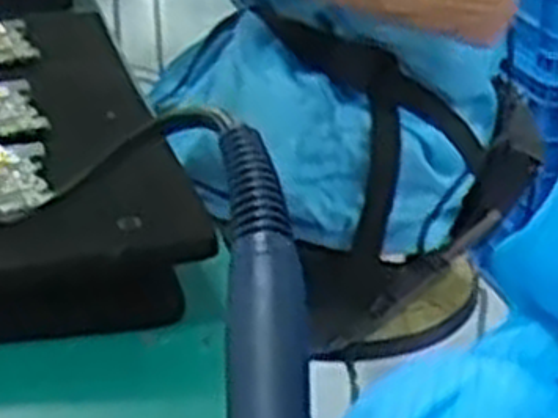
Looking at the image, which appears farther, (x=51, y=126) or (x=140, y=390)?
(x=51, y=126)

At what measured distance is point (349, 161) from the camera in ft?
3.14

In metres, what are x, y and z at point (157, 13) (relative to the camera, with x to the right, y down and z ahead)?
(-0.260, -0.421, 2.696)

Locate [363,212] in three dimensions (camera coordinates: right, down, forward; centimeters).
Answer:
(6.5, 0.3, 96.3)

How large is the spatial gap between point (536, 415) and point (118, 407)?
194 millimetres

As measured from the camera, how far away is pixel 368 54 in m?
0.99

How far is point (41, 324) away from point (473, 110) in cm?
60.2

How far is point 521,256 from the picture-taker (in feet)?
1.22

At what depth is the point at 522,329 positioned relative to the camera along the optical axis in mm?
371

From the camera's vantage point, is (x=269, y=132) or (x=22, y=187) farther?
(x=269, y=132)

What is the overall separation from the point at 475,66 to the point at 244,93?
19.5 cm

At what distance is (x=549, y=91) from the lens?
170.8cm

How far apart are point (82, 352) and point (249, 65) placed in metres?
0.51

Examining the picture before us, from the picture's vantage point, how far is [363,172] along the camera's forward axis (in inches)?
37.67

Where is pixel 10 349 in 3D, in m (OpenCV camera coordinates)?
(-0.102, 0.053, 0.476)

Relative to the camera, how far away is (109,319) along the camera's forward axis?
49.0 cm

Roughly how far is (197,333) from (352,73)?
0.54 meters

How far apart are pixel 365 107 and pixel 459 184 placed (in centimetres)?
10.9

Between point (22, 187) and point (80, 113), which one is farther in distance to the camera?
point (80, 113)

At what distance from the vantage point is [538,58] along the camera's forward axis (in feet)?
5.42

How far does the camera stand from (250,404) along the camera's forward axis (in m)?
0.21

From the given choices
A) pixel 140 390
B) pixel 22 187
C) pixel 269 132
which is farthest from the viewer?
pixel 269 132

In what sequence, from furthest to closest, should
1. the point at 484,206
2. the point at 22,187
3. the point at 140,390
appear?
the point at 484,206, the point at 22,187, the point at 140,390
